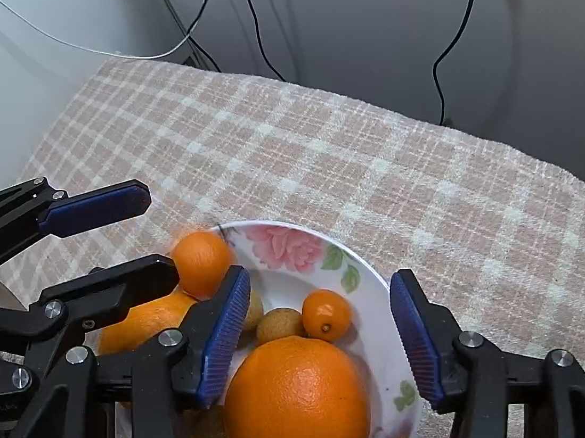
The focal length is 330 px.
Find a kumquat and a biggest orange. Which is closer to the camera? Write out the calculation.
Kumquat: pixel (327, 314), depth ≈ 14.6 cm
Biggest orange: pixel (297, 414), depth ≈ 10.1 cm
Depths: 10.1 < 14.6
Closer to the camera: biggest orange
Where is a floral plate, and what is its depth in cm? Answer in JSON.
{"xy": [368, 281], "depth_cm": 15.7}
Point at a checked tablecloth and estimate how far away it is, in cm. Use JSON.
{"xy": [474, 196], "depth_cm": 19.8}
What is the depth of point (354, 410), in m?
0.108
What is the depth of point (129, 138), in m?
0.297
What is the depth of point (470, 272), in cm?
17.7
